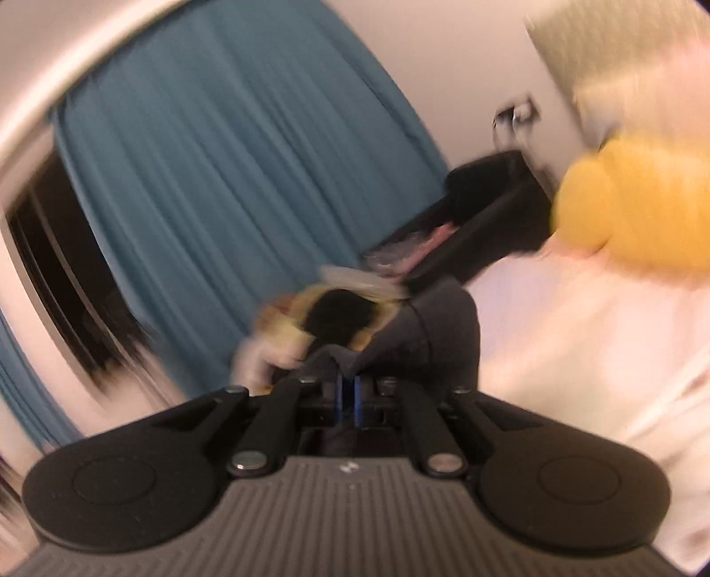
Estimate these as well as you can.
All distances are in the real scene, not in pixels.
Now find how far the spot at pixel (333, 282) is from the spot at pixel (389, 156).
About 0.8 metres.
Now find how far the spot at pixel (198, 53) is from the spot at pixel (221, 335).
About 1.4 metres.
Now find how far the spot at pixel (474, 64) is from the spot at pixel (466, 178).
About 0.5 metres.
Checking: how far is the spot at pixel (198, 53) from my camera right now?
About 1.2 metres.
